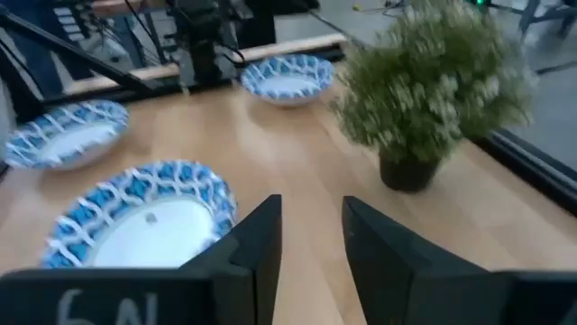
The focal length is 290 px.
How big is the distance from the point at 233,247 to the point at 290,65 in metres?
0.595

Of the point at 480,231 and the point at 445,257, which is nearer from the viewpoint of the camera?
the point at 445,257

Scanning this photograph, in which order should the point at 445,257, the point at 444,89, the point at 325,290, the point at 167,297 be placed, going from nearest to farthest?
the point at 167,297 < the point at 445,257 < the point at 444,89 < the point at 325,290

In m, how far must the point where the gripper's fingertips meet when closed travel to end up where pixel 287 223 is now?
0.248

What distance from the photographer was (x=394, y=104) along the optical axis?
0.261 metres

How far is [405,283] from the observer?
66 millimetres

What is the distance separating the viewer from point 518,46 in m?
0.258

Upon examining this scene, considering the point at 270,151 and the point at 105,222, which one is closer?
the point at 105,222

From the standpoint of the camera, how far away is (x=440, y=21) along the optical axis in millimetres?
234

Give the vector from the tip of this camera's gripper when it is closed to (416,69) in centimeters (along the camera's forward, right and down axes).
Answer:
(14.4, 10.0, -10.0)

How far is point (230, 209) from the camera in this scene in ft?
0.984

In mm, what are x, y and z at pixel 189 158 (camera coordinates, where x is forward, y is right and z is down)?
(462, -156, -7)

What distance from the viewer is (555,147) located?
5.399 ft

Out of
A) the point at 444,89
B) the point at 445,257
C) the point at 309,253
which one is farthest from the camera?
the point at 309,253

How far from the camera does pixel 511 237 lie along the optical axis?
12.12 inches

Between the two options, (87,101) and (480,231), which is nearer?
(480,231)

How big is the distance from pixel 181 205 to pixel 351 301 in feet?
0.730

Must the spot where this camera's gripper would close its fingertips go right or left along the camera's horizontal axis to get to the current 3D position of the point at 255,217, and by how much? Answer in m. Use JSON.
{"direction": "left", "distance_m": 0.020}

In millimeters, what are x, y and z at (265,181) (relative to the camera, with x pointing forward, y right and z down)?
(407, -32, 26)

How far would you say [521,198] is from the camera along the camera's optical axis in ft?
1.131

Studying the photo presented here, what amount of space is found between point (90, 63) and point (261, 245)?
0.657m

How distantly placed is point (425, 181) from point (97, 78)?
2.379ft

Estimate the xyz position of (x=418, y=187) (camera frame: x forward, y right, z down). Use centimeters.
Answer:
(35.9, 16.0, 3.0)

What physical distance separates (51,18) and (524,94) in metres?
1.924

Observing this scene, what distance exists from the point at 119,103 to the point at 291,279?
0.534m

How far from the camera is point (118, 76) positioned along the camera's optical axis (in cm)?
59.2

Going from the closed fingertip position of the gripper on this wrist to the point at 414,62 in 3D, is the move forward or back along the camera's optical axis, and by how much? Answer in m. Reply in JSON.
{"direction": "forward", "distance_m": 0.142}
